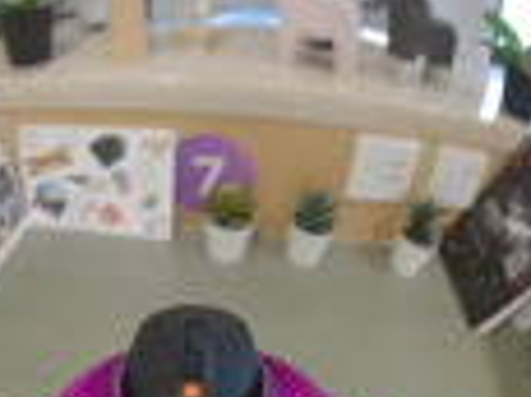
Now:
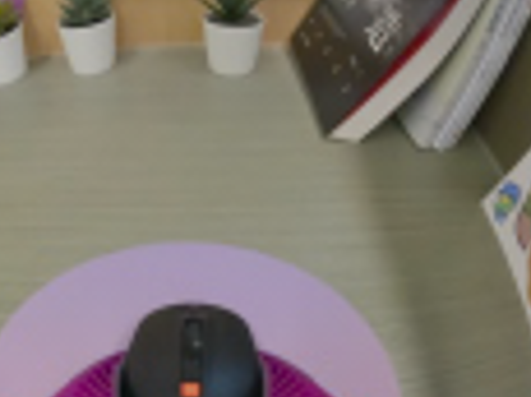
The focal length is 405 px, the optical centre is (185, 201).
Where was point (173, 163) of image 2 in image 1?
[394, 356]
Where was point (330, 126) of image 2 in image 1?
[474, 324]
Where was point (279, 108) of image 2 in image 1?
[442, 307]
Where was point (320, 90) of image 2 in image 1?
[466, 292]
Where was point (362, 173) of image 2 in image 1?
[491, 355]
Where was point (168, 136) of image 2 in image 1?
[384, 333]
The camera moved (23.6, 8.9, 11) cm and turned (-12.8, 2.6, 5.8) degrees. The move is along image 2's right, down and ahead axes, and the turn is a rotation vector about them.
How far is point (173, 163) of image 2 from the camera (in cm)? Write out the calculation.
In image 1: (394, 356)
Lens distortion: too large to triangulate
Depth ~ 31.1 cm
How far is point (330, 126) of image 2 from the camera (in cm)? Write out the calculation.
In image 1: (474, 324)
Lens distortion: too large to triangulate
Depth ~ 32.3 cm
